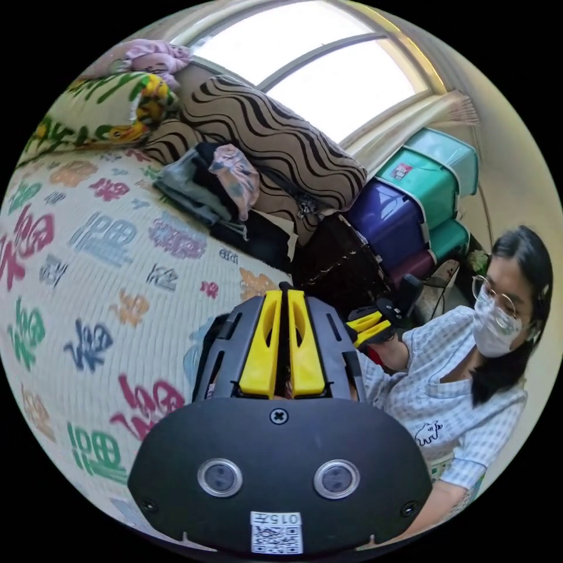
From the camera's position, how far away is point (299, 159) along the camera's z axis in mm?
760

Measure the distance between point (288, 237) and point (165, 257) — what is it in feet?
2.290

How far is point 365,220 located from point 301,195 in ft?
1.431

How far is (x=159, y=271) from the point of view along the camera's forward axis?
33.8 centimetres

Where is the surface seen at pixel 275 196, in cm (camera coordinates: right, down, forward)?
(-5.7, -53.5, 89.4)

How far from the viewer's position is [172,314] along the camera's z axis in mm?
315

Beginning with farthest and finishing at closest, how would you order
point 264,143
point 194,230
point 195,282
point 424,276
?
point 424,276 → point 264,143 → point 194,230 → point 195,282

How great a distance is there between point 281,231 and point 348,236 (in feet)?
1.257

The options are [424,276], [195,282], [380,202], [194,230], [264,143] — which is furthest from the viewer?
[424,276]

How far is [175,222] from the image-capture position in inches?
18.17

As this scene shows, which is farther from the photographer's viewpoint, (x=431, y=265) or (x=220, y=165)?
(x=431, y=265)

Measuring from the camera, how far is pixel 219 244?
0.582 meters

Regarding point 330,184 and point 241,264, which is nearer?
point 241,264

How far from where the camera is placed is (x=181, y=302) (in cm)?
34.6

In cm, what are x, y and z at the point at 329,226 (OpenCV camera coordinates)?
(29.3, -39.8, 102.3)

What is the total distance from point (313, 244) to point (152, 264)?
3.180 ft

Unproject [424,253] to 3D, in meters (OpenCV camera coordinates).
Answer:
(1.057, -0.257, 0.967)

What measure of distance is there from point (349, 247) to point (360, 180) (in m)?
0.502

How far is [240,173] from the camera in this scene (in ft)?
1.906

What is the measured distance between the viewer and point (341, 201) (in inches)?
38.37

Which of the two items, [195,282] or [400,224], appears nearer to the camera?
[195,282]

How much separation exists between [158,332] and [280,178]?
987mm

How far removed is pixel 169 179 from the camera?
43.9cm
